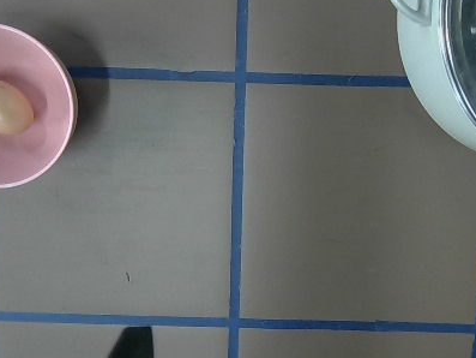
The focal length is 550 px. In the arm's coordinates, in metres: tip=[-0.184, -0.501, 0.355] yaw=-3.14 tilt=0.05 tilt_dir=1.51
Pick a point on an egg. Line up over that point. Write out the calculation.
Egg: at (1, 106)
Spot straight below the gripper: (291, 141)
Error right in the picture ≈ -0.251 m
Error up in the picture ≈ 0.037 m
Picture right, in the arm's axes = (cos(yaw), sin(yaw)) = (cos(-3.14), sin(-3.14)) = (-1.000, -0.002)
Picture up, in the arm's axes = (-sin(yaw), cos(yaw)) = (0.002, -1.000)
Move = error right * picture right + error up * picture up = -0.251 * (-1.000, -0.002) + 0.037 * (0.002, -1.000) = (0.251, -0.036) m
Goal = tip + move = (-0.184, -0.501) + (0.251, -0.036) = (0.067, -0.537) m
Length of the move = sqrt(0.251^2 + (-0.036)^2) = 0.254 m
Lined up before moving (within 0.02 m)? 0.254 >= 0.02, so no
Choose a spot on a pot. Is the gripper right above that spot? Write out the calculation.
Pot: at (426, 59)
Spot straight below the gripper: (291, 141)
Error right in the picture ≈ 0.097 m
Error up in the picture ≈ 0.076 m
Picture right, in the arm's axes = (cos(yaw), sin(yaw)) = (cos(-3.14), sin(-3.14)) = (-1.000, -0.002)
Picture up, in the arm's axes = (-sin(yaw), cos(yaw)) = (0.002, -1.000)
Move = error right * picture right + error up * picture up = 0.097 * (-1.000, -0.002) + 0.076 * (0.002, -1.000) = (-0.097, -0.076) m
Goal = tip + move = (-0.184, -0.501) + (-0.097, -0.076) = (-0.281, -0.577) m
Length of the move = sqrt((-0.097)^2 + (-0.076)^2) = 0.123 m
Lined up (within 0.02 m)? 0.123 >= 0.02, so no
